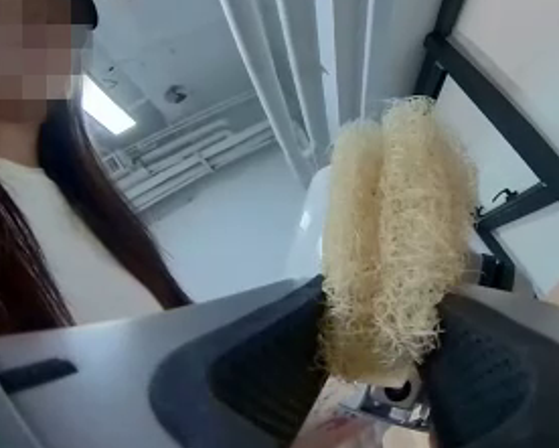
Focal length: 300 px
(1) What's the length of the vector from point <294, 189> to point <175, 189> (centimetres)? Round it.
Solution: 115 cm
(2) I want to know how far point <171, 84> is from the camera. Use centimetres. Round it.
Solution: 248 cm
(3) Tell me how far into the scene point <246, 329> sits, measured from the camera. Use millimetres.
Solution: 83 mm
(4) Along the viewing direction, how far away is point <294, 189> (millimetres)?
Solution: 3018 mm
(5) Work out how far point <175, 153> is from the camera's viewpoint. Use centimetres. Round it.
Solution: 299 cm
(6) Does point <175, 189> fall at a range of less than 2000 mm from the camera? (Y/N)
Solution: N
